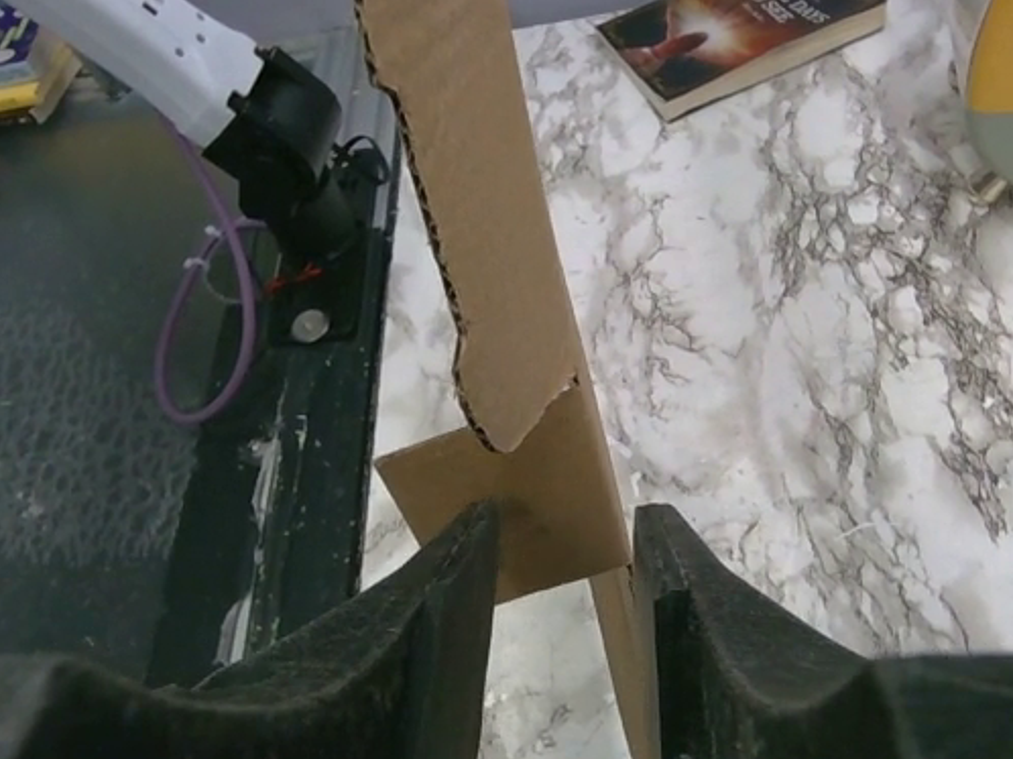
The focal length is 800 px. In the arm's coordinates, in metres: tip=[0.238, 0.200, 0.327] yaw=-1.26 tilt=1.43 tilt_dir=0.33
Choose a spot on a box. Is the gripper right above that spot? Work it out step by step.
Box: pixel (468, 466)
Where the gripper would land: (565, 517)
Error right in the picture ≈ -0.015 m
Error up in the picture ≈ 0.005 m
Picture right, in the arm's axes = (cos(yaw), sin(yaw)) = (cos(-1.26), sin(-1.26)) = (0.306, -0.952)
Picture up, in the arm's axes = (-sin(yaw), cos(yaw)) = (0.952, 0.306)
Move = error right · picture right + error up · picture up = -0.015 · (0.306, -0.952) + 0.005 · (0.952, 0.306) = (0.000, 0.016) m
New position = tip + move = (0.238, 0.200) + (0.000, 0.016) = (0.238, 0.216) m
Distance to move = √(0.000² + 0.016²) = 0.016 m
Lined up (within 0.02 m)? 0.016 < 0.02, so yes
